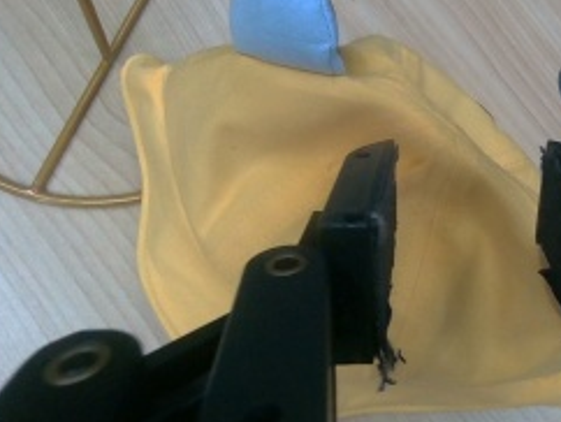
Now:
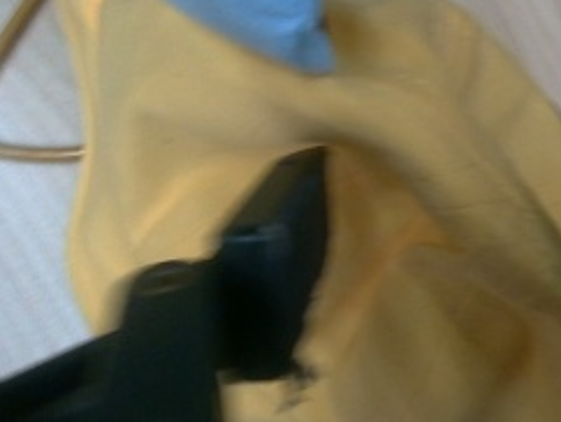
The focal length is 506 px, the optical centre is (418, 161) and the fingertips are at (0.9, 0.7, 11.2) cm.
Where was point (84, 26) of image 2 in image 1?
[149, 96]
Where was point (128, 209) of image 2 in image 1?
[201, 205]
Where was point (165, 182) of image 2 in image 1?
[227, 182]
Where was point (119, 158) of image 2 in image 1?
[199, 165]
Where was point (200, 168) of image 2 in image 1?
[251, 169]
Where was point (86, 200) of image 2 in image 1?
[149, 222]
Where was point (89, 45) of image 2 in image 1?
[154, 108]
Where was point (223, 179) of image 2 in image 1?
[266, 176]
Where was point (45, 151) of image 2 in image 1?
[108, 199]
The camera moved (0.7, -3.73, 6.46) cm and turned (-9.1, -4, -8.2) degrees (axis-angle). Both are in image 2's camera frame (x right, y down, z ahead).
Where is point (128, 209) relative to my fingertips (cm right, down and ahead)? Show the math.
In image 1: (201, 205)
Lens distortion: small
With the camera's turn undone = (201, 205) rotated by (9.1, 4, 8.2) degrees = (243, 96)
Parallax in x = 243 − 128 = 115 px
Pixels from centre = 243 − 418 = -175 px
Depth = (focal length × move right − pixels from centre × move ahead) ÷ parallax = (506 × 0.7 − (-175) × 6.46) ÷ 115 = (354.2 − (-1130.5)) ÷ 115 = 1484.7 ÷ 115 = 12.9 cm
Right of the camera = (x − centre x) × depth ÷ focal length = (128 − 418) × 12.9 ÷ 506 = -7.4 cm
Down from the camera = (y − centre y) × depth ÷ focal length = (209 − 161) × 12.9 ÷ 506 = 1.2 cm
Offset = (right, down, depth) − fingertips = (-7.4, 1.2, 12.9) − (0.9, 0.7, 11.2) = (-8.3, 0.5, 1.7) cm
Between the fingers? no
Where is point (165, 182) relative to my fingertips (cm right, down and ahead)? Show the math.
In image 1: (227, 182)
Lens distortion: small
With the camera's turn undone = (227, 182) rotated by (9.1, 4, 8.2) degrees = (269, 77)
Parallax in y = 77 − 182 = -105 px
Pixels from centre = 77 − 161 = -84 px
Depth = (focal length × move down − pixels from centre × move ahead) ÷ parallax = (506 × (-3.73) − (-84) × 6.46) ÷ (-105) = (-1887.38 − (-542.64)) ÷ (-105) = -1344.74 ÷ (-105) = 12.8 cm
Right of the camera = (x − centre x) × depth ÷ focal length = (165 − 418) × 12.8 ÷ 506 = -6.4 cm
Down from the camera = (y − centre y) × depth ÷ focal length = (182 − 161) × 12.8 ÷ 506 = 0.5 cm
Offset = (right, down, depth) − fingertips = (-6.4, 0.5, 12.8) − (0.9, 0.7, 11.2) = (-7.3, -0.2, 1.6) cm
Between the fingers? no
